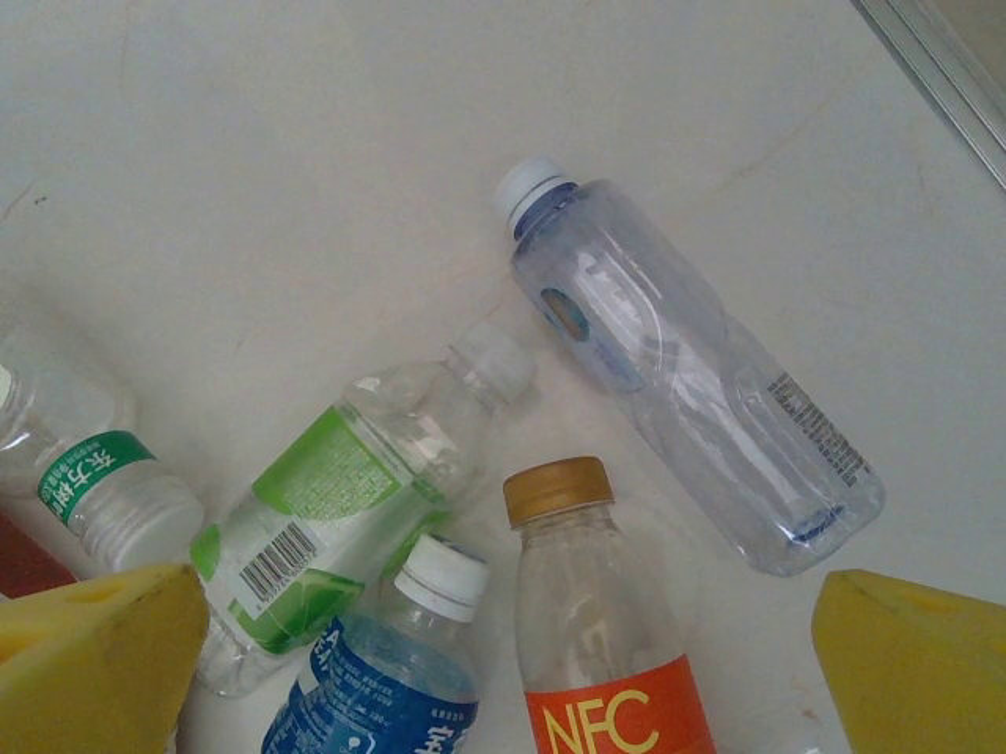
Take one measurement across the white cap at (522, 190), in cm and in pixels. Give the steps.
Physical size ~ 2.9 cm
Edges: (498, 213), (552, 164)
Size in the image = sqrt((552 - 498)**2 + (213 - 164)**2) = 73 px
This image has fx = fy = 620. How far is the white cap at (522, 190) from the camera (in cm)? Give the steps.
Distance = focal length * physical size / size in the image = 620 * 2.9 / 73 = 24.6 cm
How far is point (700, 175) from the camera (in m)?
0.282
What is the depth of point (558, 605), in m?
0.210
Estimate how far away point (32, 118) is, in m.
0.327
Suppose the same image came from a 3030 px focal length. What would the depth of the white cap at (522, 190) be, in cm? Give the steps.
Distance = focal length * physical size / size in the image = 3030 * 2.9 / 73 = 120.4 cm
